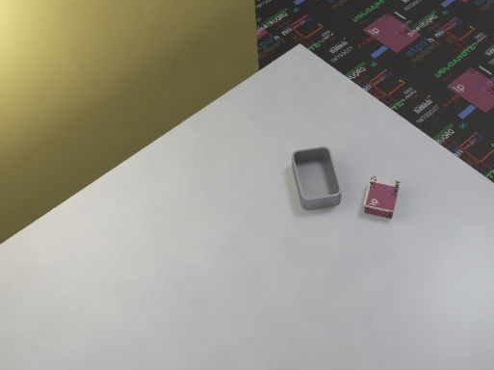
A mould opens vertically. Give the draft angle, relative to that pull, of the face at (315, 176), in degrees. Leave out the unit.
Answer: 90
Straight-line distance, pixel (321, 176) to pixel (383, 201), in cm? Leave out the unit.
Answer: 12.1
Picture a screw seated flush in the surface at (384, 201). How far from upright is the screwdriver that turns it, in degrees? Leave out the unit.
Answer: 0
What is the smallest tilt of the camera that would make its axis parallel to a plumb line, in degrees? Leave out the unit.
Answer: 36
